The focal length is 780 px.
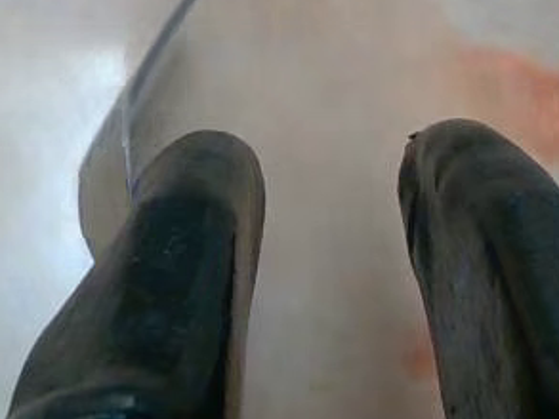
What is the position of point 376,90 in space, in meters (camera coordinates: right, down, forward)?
(0.021, -0.025, 0.164)

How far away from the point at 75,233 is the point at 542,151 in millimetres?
99

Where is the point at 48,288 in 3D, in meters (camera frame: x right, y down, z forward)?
(-0.038, 0.013, 0.126)

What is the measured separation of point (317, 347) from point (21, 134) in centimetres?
6.5

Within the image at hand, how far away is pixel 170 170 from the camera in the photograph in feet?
0.334

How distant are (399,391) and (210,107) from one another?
65 millimetres

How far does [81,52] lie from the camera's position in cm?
15.2

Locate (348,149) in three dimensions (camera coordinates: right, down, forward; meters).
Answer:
(0.014, -0.012, 0.154)

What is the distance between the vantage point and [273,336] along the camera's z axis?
130 mm

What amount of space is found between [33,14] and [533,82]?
10.9cm

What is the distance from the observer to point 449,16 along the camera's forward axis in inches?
7.07

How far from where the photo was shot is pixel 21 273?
0.127 meters

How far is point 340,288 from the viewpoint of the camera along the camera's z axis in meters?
0.138

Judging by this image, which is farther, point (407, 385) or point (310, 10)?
point (310, 10)

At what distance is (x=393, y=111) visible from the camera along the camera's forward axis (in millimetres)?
162

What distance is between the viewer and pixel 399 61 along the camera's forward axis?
0.555 feet

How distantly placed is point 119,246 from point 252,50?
88 mm

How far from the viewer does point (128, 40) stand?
0.511 ft

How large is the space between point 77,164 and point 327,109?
5.1 centimetres
